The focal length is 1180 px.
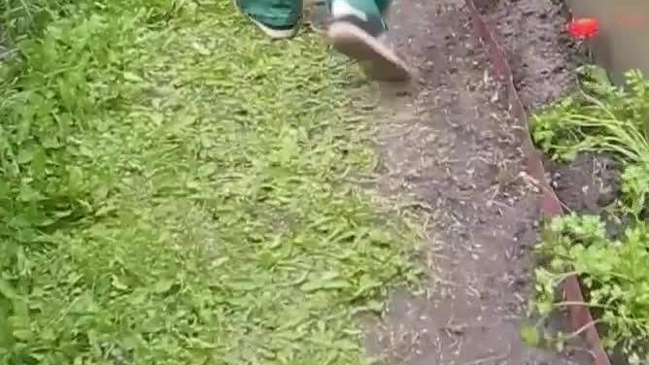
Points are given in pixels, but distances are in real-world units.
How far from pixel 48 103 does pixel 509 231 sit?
4.49 ft

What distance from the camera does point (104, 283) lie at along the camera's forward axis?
2.75m

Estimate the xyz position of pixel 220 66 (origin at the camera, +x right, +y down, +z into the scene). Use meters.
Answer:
(-0.31, -0.35, 3.62)

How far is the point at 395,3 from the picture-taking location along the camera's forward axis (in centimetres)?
400

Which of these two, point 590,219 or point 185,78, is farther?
point 185,78

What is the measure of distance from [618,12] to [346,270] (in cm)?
112

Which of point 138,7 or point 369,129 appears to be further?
point 138,7

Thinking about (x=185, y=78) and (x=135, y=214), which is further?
(x=185, y=78)

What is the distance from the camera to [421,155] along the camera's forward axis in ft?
10.4

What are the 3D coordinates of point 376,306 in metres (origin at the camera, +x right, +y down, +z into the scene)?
(0.12, 0.28, 2.66)

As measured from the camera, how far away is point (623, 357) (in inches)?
96.4

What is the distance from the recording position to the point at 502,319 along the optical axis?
2.61 metres

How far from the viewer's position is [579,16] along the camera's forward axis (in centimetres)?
365

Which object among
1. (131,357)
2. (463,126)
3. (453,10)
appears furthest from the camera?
(453,10)

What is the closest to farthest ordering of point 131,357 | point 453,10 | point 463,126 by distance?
point 131,357, point 463,126, point 453,10

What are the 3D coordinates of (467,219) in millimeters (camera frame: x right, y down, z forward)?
(356, 93, 2923)

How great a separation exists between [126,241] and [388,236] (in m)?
0.62

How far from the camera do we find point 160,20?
3894mm

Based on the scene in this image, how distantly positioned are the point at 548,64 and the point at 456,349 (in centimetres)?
125

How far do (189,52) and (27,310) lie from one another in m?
1.26

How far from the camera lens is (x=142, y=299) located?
2.70 metres

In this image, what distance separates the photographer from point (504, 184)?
3.02 m

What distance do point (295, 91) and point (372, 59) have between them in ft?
0.92
